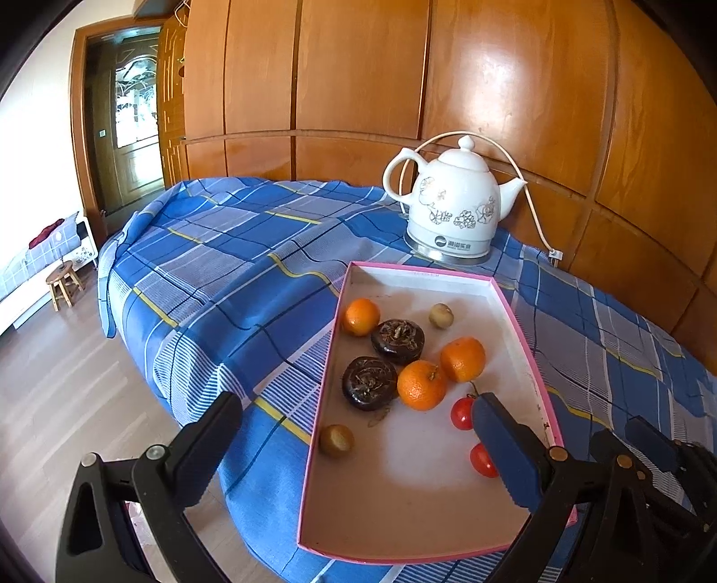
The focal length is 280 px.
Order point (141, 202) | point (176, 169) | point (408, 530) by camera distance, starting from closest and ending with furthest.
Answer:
point (408, 530) → point (176, 169) → point (141, 202)

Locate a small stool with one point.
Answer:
(62, 282)

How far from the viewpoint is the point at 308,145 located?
0.65 meters

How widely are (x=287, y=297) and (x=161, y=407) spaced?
77.2 cm

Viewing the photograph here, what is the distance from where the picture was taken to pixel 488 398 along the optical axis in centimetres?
9.8

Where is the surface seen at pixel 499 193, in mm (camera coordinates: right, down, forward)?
(224, -187, 358)

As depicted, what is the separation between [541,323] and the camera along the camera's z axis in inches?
11.88

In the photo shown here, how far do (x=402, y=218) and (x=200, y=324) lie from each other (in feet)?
1.33

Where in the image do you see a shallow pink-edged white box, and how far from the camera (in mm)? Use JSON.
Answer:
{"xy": [505, 344], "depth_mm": 268}

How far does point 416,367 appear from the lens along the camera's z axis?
0.20 metres

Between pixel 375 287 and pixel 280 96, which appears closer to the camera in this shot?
pixel 375 287

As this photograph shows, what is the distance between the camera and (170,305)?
0.29 m

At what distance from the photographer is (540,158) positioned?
0.38 metres

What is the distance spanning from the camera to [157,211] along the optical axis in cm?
52.2

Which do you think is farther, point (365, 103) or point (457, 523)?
point (365, 103)

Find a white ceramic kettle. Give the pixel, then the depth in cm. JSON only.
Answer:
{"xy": [456, 206], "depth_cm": 34.9}

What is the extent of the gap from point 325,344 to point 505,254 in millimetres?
387

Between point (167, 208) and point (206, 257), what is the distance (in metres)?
0.35

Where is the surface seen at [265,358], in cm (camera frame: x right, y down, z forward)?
(-8.0, 4.0, 23.2)

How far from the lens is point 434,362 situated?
24.9 centimetres
